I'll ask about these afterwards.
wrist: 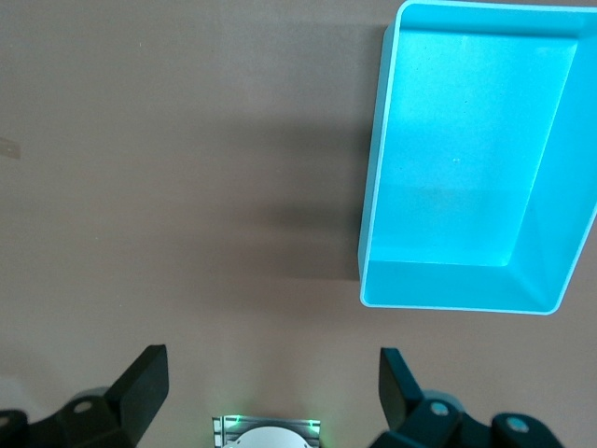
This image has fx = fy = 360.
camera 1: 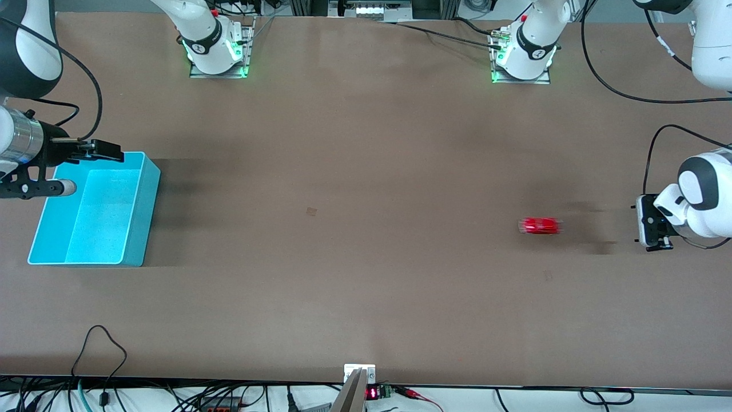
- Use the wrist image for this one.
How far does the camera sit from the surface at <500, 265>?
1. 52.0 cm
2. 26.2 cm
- 1.
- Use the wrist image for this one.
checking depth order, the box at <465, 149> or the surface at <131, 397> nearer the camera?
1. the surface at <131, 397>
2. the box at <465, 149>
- 1.
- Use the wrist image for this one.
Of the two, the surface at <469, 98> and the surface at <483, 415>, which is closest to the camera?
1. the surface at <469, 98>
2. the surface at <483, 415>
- 1.
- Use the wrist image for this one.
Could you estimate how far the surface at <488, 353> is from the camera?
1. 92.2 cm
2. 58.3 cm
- 2.
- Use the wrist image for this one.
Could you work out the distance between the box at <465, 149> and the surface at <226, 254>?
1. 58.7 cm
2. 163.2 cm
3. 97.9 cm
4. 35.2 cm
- 4.
